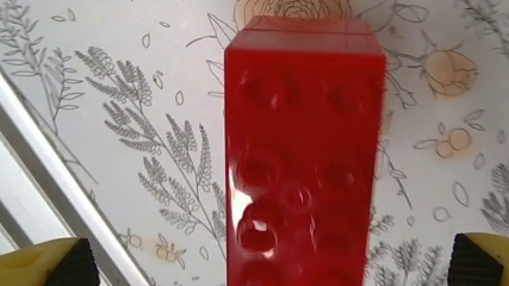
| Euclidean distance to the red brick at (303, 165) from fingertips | 1.9 cm |
